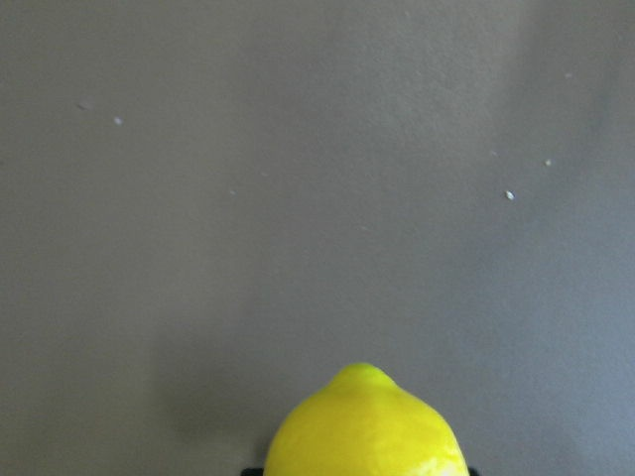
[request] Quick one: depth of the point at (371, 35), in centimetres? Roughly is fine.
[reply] 21
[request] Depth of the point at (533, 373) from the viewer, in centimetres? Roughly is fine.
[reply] 19
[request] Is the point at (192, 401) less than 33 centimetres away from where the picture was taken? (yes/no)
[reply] yes
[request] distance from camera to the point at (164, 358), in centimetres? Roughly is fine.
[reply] 19
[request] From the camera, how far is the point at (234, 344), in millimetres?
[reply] 190
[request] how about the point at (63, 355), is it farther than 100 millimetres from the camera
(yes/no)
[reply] yes
